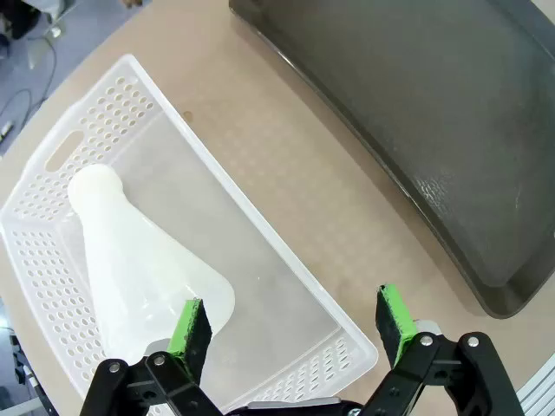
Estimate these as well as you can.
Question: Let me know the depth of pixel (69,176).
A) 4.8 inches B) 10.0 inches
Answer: B) 10.0 inches

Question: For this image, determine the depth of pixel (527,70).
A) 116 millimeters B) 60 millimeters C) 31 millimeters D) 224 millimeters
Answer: D) 224 millimeters

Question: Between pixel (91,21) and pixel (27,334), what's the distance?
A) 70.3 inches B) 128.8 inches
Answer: A) 70.3 inches

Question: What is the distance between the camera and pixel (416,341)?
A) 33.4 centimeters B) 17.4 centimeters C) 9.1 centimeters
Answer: C) 9.1 centimeters

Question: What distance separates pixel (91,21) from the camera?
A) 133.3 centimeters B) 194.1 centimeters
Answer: A) 133.3 centimeters

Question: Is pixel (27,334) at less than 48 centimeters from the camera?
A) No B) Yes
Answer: B) Yes

